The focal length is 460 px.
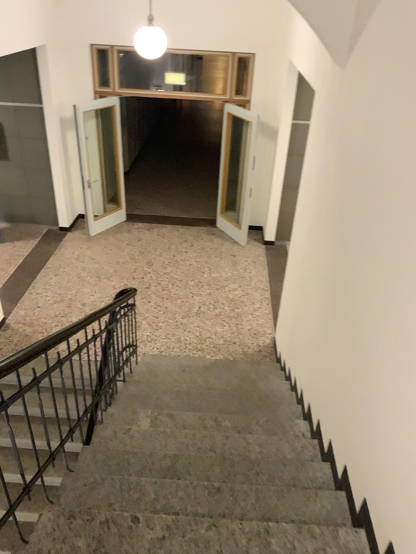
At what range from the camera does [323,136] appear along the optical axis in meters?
3.66

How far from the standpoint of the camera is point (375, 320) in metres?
2.24

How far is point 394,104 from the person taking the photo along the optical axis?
2.14 metres

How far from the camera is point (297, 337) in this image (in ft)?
13.6

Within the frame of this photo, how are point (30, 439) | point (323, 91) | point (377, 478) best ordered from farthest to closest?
point (323, 91) > point (30, 439) > point (377, 478)

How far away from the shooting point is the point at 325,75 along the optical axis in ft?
11.8

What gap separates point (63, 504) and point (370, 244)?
2041 mm

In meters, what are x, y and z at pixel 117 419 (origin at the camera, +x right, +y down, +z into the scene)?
(-0.66, 1.10, 3.41)

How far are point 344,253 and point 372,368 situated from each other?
0.85 meters

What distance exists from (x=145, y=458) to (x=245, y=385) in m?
1.66

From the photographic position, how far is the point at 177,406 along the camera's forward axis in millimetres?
3703

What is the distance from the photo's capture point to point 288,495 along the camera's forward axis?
2.44m

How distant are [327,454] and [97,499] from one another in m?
1.44

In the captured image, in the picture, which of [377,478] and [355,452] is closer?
[377,478]

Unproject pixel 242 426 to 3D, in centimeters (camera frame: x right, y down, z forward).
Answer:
(26, 114, 338)

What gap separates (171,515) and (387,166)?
1.97 m

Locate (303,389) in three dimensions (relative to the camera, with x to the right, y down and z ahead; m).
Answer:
(0.77, 0.95, 3.71)

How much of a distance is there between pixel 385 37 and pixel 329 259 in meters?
1.40

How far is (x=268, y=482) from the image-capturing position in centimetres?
258

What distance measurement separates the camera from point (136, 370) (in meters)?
4.57

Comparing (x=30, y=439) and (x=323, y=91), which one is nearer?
(x=30, y=439)

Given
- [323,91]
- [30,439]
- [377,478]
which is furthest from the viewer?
[323,91]
